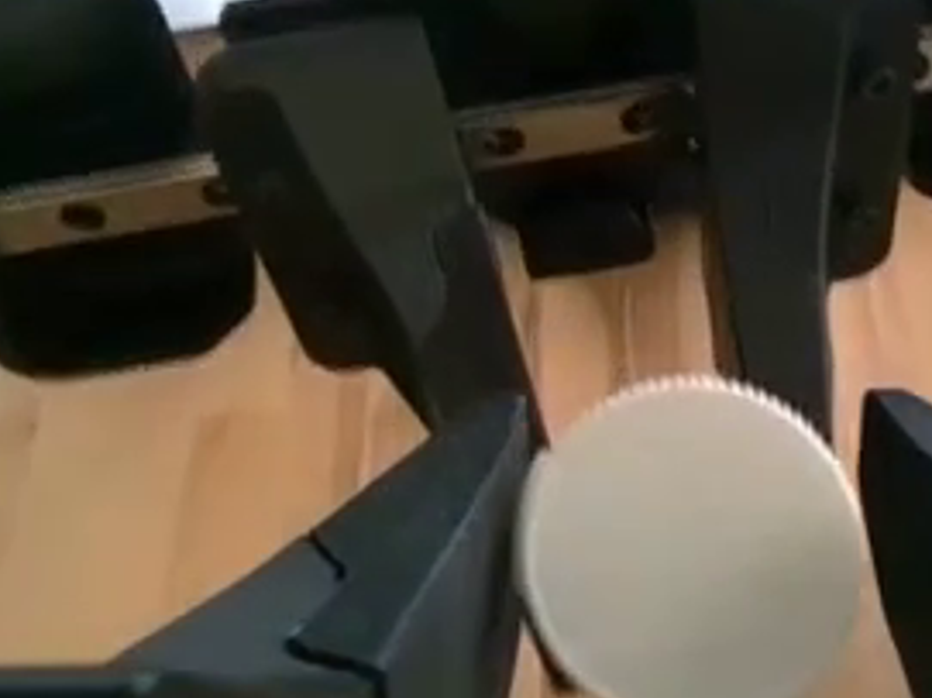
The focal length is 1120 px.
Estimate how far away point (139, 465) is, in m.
0.545
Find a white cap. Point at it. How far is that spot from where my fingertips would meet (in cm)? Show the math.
Where the fingertips would meet: pixel (717, 435), depth ~ 10.9 cm
White cap: pixel (689, 524), depth ~ 8.7 cm
Ahead = object depth - fingertip depth = 8.7 - 10.9 = -2.2 cm
Right of the fingertips ~ -0.4 cm
Down from the fingertips ~ 0.3 cm
Straight-line distance = sqrt(ahead**2 + right**2 + down**2) = sqrt((-2.2)**2 + (-0.4)**2 + 0.3**2) = 2.3 cm
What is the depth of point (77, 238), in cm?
15.2
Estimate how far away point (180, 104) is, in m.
0.146
